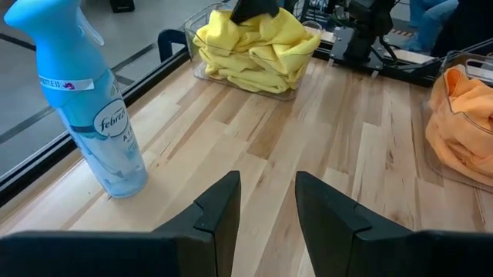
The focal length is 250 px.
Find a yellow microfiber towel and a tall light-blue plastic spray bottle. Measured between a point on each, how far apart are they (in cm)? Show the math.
Yellow microfiber towel: pixel (256, 53), depth ≈ 45.9 cm
Tall light-blue plastic spray bottle: pixel (79, 85), depth ≈ 20.8 cm
Difference in the image plane ≈ 19.4 cm
Depth difference = 45.9 - 20.8 = 25.1 cm
Straight-line distance = √(difference in the image plane² + depth difference²) = √(19.4² + 25.1²) = 31.7 cm
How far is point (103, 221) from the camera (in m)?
0.306
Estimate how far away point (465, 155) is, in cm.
38.1
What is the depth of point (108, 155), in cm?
26.7
